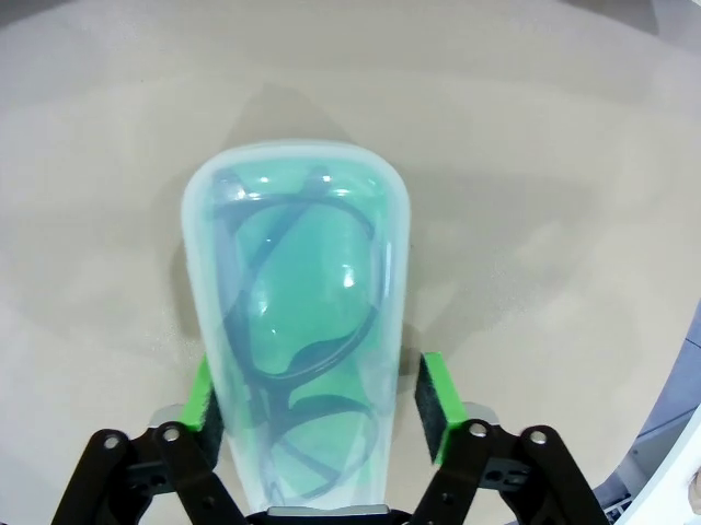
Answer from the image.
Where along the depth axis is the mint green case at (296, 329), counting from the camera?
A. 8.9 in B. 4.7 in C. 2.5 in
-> B
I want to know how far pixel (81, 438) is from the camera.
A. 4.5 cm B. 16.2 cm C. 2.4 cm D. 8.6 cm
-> B
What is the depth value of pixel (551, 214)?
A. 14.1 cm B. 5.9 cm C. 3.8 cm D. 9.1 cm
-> A
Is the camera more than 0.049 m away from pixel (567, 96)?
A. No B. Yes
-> B
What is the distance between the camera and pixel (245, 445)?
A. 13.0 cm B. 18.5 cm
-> A
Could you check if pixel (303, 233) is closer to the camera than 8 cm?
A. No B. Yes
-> A
